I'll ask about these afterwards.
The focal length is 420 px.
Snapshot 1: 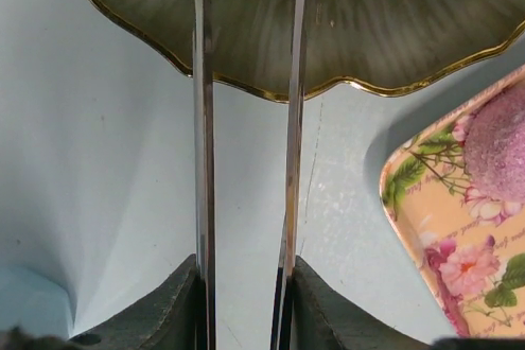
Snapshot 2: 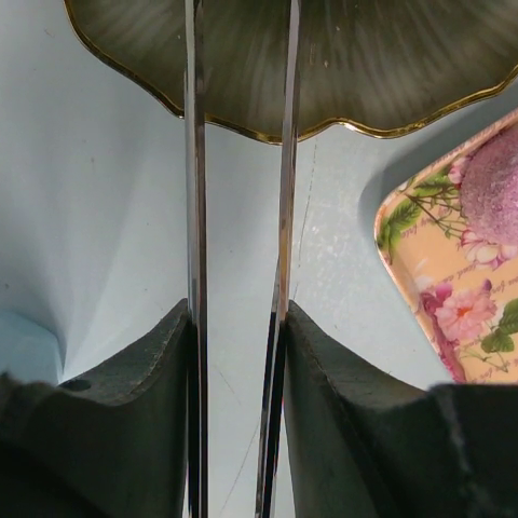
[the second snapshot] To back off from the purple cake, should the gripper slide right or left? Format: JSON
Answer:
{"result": "left"}
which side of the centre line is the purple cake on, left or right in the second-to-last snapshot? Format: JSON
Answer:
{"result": "right"}
